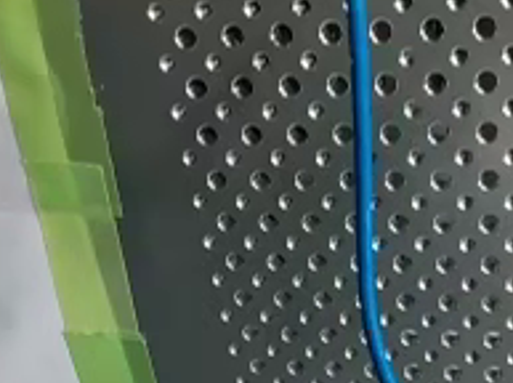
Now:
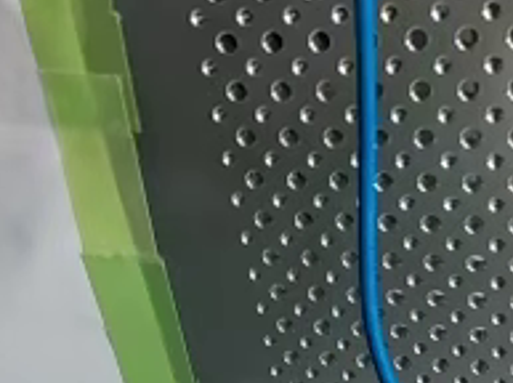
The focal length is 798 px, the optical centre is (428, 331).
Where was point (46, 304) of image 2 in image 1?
[27, 379]
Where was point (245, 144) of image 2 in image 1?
[225, 229]
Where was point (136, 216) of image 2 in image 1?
[118, 296]
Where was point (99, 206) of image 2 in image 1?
[81, 286]
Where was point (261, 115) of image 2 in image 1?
[240, 202]
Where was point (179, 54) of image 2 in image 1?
[160, 146]
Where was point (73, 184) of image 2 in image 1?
[55, 266]
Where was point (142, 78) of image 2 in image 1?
[123, 167]
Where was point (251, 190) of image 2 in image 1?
[230, 271]
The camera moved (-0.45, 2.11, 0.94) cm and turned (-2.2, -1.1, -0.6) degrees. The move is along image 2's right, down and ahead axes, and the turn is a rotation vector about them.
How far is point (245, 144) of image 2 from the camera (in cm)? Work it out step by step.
In image 1: (225, 229)
Lens distortion: small
Corrected for the turn = (225, 229) rotated by (2.2, 1.1, 0.6) degrees = (241, 196)
Parallax in y = 196 − 144 = 52 px
Pixels from centre = 196 − 331 = -135 px
Depth = (focal length × move down − pixels from centre × move ahead) / parallax = (798 × 2.11 − (-135) × 0.94) / 52 = (1683.78 − (-126.9)) / 52 = 1810.68 / 52 = 34.8 cm
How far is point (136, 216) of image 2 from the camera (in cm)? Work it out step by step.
In image 1: (118, 296)
Lens distortion: small
Corrected for the turn = (118, 296) rotated by (2.2, 1.1, 0.6) degrees = (135, 262)
Parallax in y = 262 − 216 = 46 px
Pixels from centre = 262 − 331 = -69 px
Depth = (focal length × move down − pixels from centre × move ahead) / parallax = (798 × 2.11 − (-69) × 0.94) / 46 = (1683.78 − (-64.86)) / 46 = 1748.64 / 46 = 38.0 cm
